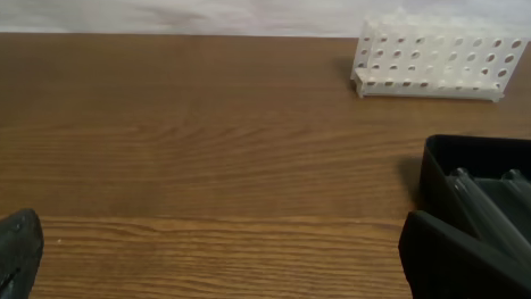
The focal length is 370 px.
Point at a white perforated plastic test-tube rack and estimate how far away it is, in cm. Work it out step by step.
Location: (426, 56)
Edge pixels: (438, 97), (440, 17)
Span in pixels = sqrt((440 - 438)**2 + (97 - 17)**2) = 80 px
Physical span ~ 10.0 cm
Distance = focal length * physical span / span in pixels = 370 * 10.0 / 80 = 46.2 cm
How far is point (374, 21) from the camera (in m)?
0.445
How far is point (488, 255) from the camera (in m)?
0.072
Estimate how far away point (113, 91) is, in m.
0.476
